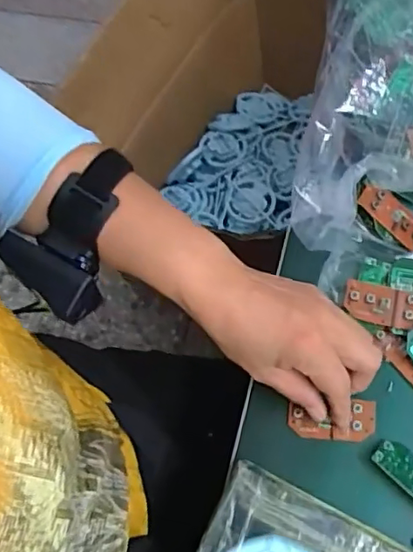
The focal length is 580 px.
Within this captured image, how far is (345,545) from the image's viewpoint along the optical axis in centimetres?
34.8

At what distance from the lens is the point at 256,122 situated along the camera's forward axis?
135.8 cm

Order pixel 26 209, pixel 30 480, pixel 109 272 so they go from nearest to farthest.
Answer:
pixel 30 480
pixel 26 209
pixel 109 272

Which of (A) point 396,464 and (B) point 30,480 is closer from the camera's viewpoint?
(B) point 30,480

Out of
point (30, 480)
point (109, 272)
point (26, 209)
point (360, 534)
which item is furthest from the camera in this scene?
point (109, 272)

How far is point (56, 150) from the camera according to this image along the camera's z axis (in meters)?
0.385

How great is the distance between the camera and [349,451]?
392 millimetres

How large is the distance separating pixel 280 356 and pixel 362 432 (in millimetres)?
94

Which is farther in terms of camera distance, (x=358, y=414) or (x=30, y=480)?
(x=358, y=414)

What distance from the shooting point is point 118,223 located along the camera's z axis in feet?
1.240

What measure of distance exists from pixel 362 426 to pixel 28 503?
23.6 centimetres

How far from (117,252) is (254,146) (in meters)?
0.990

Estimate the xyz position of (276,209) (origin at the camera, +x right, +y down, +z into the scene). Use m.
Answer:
(0.154, -0.140, 1.241)

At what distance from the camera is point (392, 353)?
1.342 feet

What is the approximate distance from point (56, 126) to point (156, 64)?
0.845 m

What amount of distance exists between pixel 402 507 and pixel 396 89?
0.312m

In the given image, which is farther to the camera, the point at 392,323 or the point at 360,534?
the point at 392,323

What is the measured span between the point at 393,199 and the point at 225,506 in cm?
26.0

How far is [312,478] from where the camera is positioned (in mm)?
389

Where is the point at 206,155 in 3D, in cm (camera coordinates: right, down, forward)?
(0.4, -25.8, 128.1)

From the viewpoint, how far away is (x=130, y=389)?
0.505 meters

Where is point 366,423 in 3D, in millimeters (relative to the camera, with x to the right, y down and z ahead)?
(113, 104, 392)

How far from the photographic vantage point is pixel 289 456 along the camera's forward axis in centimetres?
39.9
